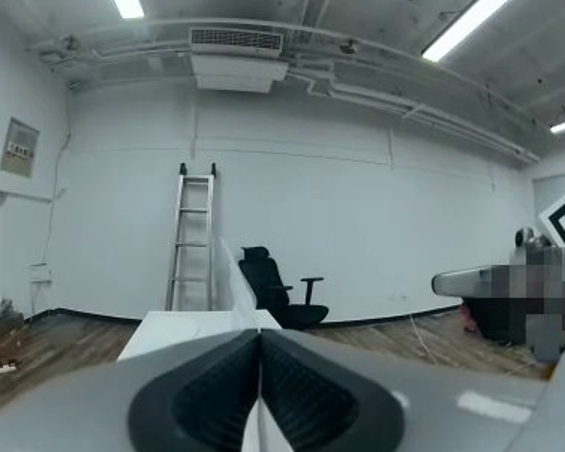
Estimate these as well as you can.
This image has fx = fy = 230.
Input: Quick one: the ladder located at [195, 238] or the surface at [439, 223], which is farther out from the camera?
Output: The more distant is the surface at [439, 223].
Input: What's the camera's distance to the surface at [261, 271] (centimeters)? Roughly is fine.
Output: 213 cm from the camera.
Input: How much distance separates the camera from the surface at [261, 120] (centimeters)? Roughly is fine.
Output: Somewhere near 241 cm.
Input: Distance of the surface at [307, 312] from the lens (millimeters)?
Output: 1913 mm.
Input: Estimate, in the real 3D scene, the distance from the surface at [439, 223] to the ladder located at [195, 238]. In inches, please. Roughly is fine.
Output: I'd say 123 in.
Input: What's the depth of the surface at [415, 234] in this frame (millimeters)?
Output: Its depth is about 2733 mm.
